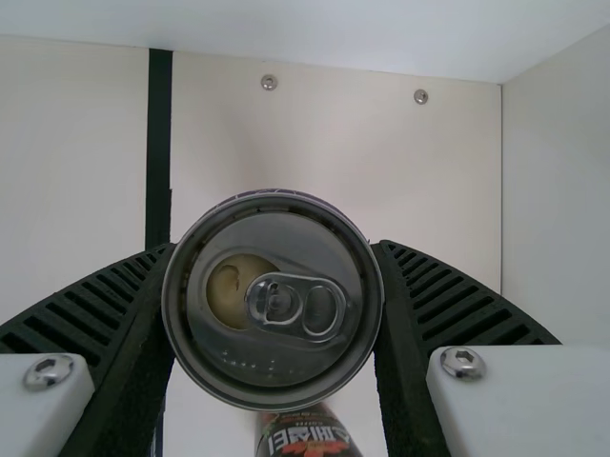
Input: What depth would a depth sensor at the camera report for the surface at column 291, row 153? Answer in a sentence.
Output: The surface at column 291, row 153 sits 320 mm from the camera.
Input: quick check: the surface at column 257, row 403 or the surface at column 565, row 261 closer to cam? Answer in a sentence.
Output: Of the surface at column 257, row 403 and the surface at column 565, row 261, nearest the camera position is the surface at column 257, row 403.
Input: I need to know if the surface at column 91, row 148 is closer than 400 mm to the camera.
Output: yes
